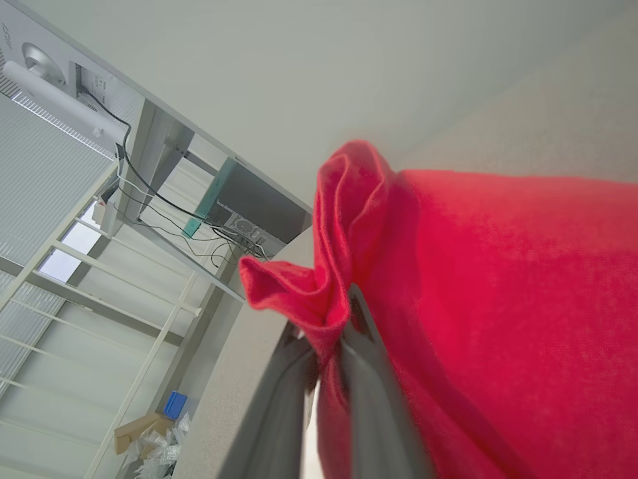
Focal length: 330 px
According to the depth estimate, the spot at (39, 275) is 1835 millimetres from the camera.
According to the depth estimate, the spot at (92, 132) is 1022 millimetres from the camera.
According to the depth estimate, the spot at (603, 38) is 231 millimetres from the camera.
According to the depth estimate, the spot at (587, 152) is 179 millimetres from the camera.
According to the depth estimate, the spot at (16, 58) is 996 millimetres from the camera.
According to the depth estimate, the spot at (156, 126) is 930 millimetres from the camera.
